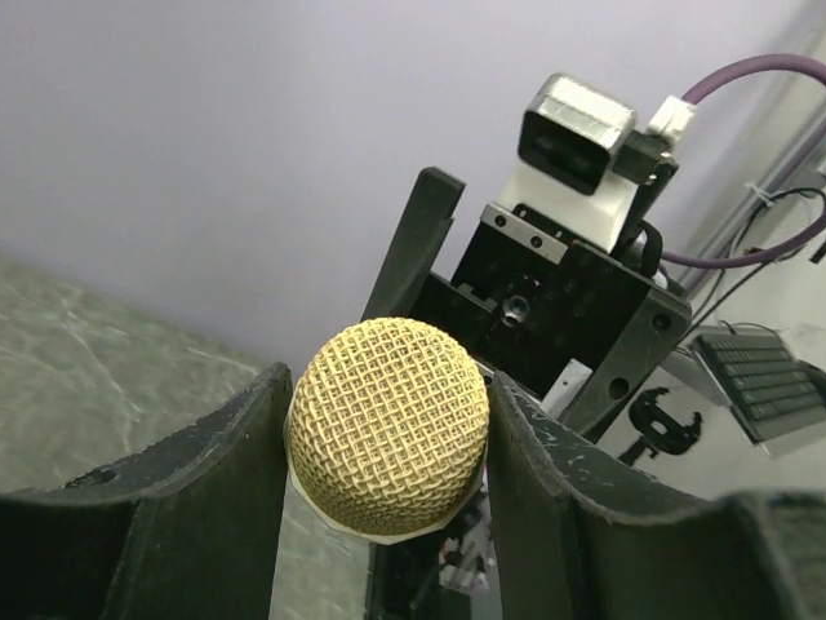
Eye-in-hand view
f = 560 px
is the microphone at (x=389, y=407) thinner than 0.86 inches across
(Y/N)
N
